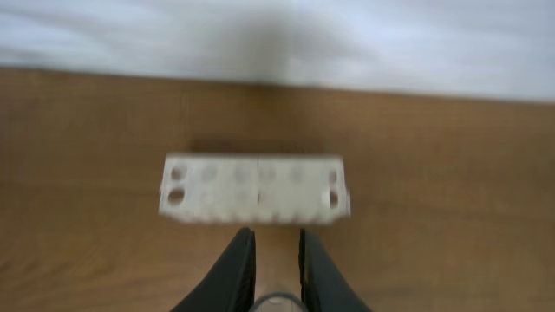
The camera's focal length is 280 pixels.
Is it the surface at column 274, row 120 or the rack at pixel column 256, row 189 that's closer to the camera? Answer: rack at pixel column 256, row 189
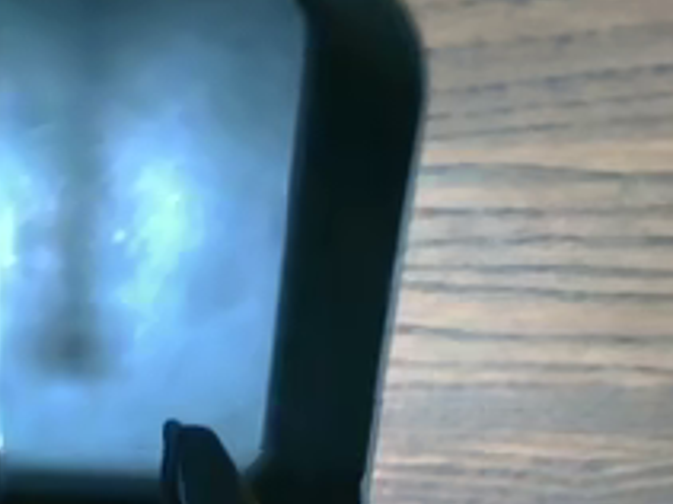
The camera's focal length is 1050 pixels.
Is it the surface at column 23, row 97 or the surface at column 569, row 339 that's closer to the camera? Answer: surface at column 23, row 97
